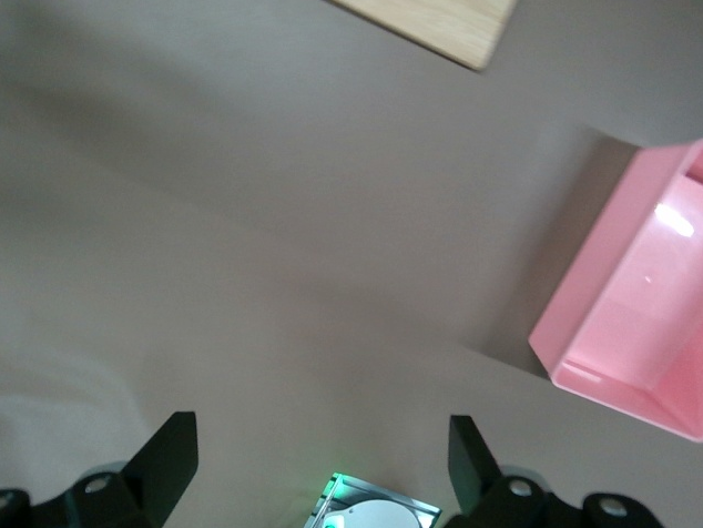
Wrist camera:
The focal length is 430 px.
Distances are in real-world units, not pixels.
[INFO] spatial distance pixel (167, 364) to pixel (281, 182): 312 mm.
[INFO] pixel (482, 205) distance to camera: 559 mm.
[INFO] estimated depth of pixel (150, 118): 521 mm.
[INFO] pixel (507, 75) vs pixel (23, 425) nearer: Pixel (507, 75).
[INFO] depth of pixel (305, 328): 605 mm.
